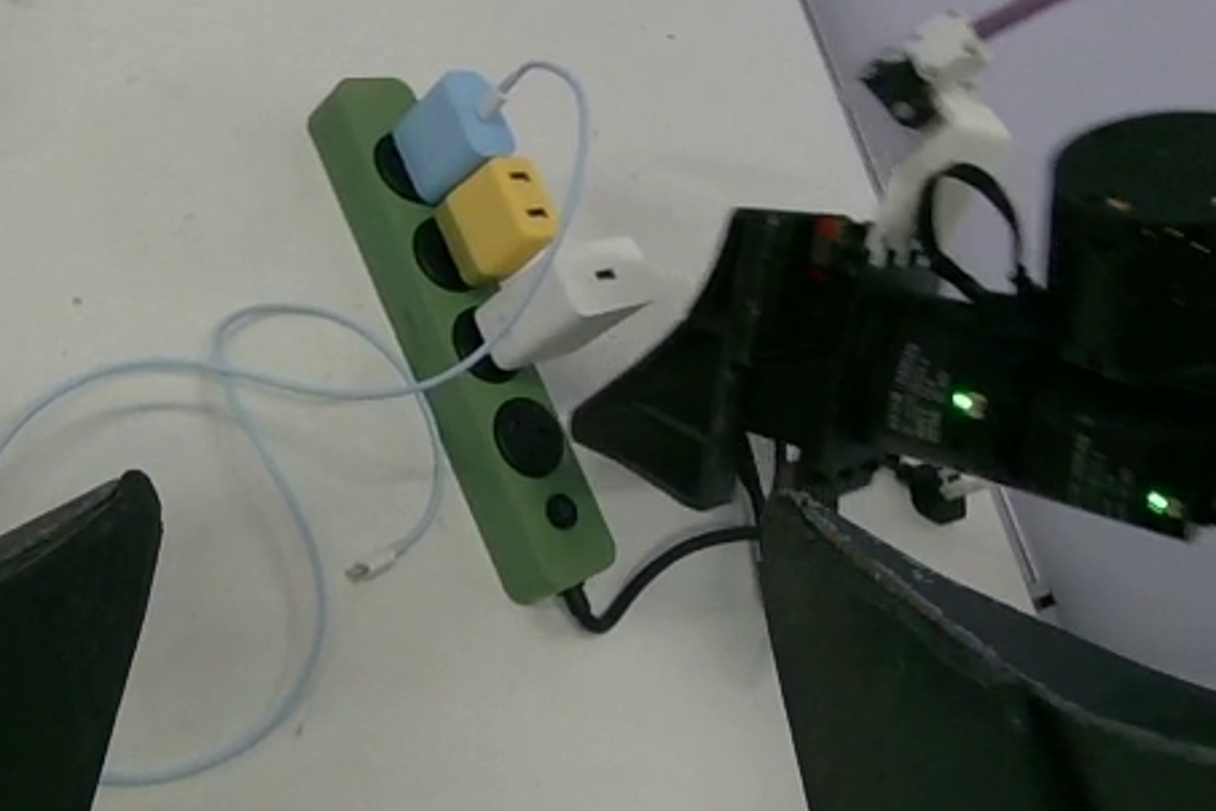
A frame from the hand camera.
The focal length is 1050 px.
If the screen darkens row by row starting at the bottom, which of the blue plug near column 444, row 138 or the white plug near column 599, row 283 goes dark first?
the white plug

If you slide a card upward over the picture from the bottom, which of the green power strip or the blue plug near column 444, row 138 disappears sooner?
the green power strip

